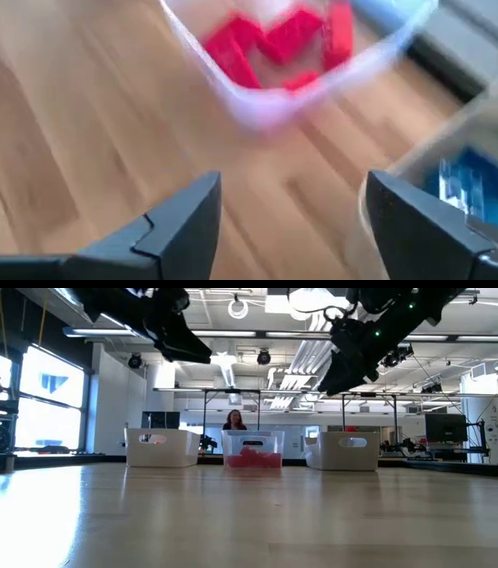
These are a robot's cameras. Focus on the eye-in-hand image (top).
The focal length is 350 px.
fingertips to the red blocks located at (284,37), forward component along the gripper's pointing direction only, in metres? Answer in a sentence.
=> In the pointing direction, the distance still to close between the jaws and the red blocks located at (284,37) is 0.237 metres.
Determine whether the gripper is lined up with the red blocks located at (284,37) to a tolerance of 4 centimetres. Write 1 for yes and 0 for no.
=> 1
